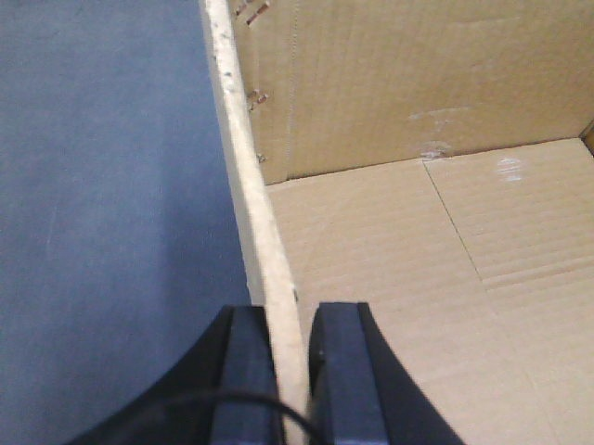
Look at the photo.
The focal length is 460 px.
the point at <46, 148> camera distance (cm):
58.0
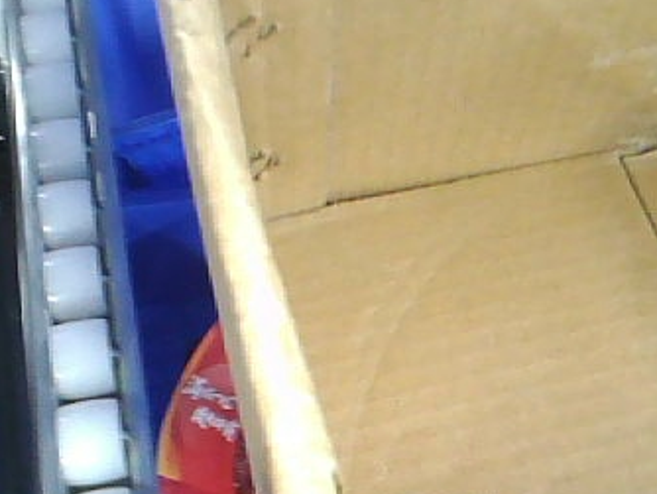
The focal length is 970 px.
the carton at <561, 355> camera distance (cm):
32.5
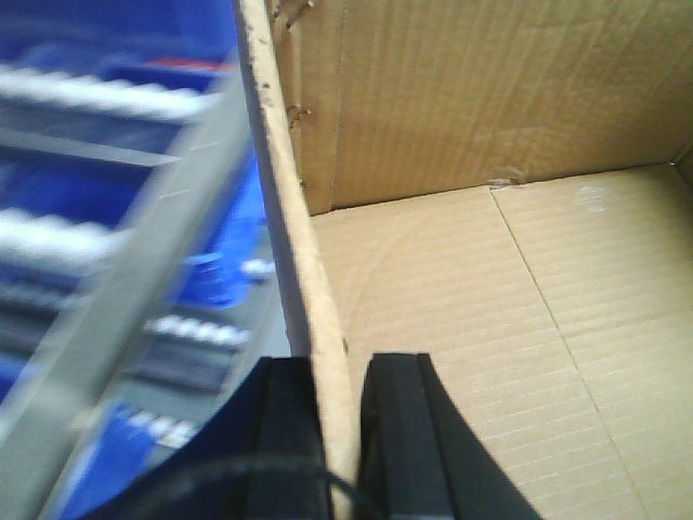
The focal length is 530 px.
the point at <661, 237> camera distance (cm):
34.7
